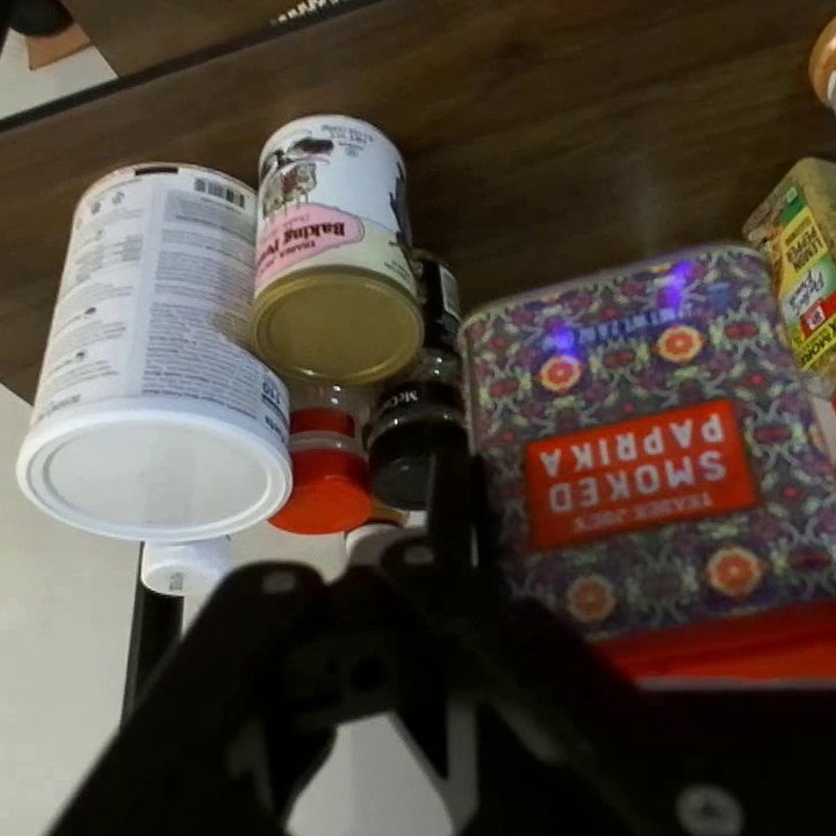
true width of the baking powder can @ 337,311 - 0.06 m
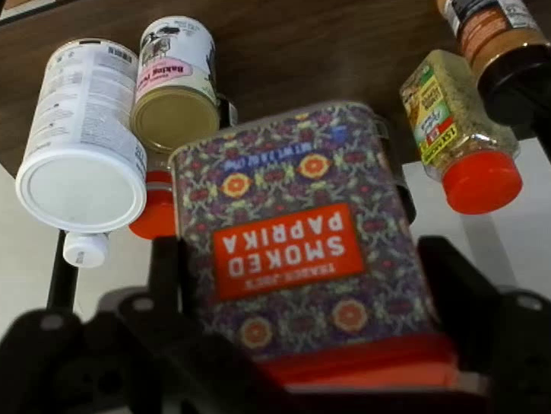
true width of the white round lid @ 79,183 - 0.10 m
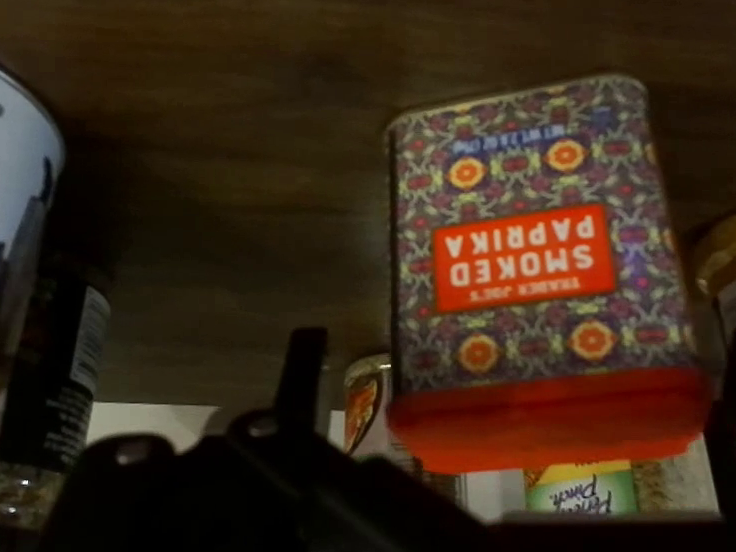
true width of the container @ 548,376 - 0.06 m
